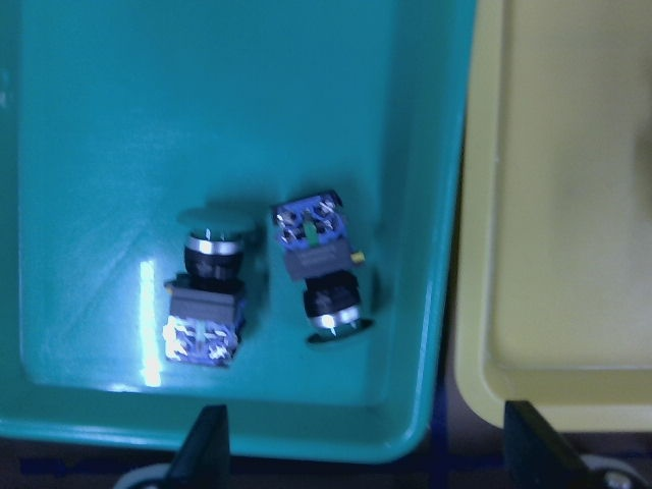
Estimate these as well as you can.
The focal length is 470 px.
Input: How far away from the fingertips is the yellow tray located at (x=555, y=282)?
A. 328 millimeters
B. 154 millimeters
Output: B
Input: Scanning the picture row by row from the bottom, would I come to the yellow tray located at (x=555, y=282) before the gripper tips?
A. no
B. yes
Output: A
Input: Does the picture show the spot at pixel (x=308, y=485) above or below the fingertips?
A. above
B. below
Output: B
